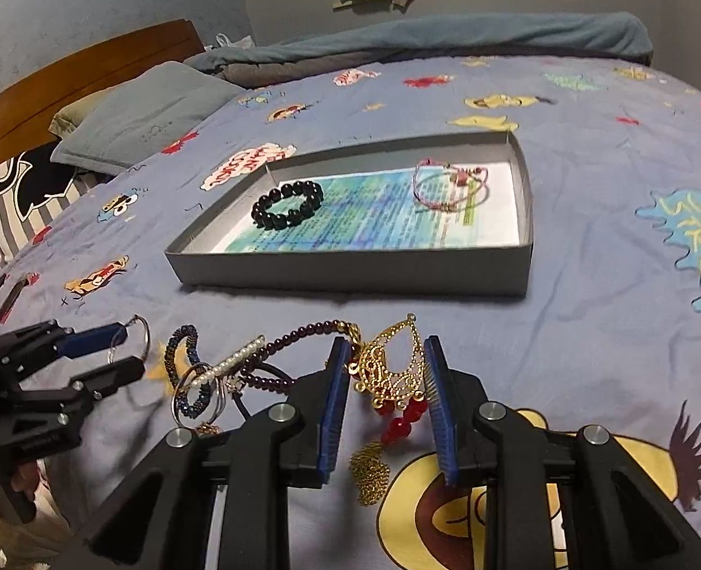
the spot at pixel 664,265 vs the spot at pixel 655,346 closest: spot at pixel 655,346
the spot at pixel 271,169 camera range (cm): 40.4
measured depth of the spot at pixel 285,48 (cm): 108.8
